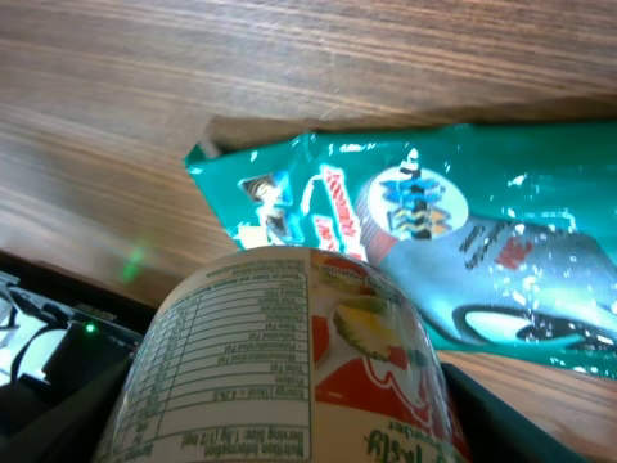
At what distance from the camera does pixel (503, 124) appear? Around 12.0 centimeters
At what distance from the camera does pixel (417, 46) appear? Around 10.9 centimeters
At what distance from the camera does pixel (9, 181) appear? Around 26.2 centimeters
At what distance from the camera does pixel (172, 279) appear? Around 30.7 centimeters
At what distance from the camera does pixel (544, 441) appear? Around 6.4 centimeters
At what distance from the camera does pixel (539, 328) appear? Around 16.7 centimeters
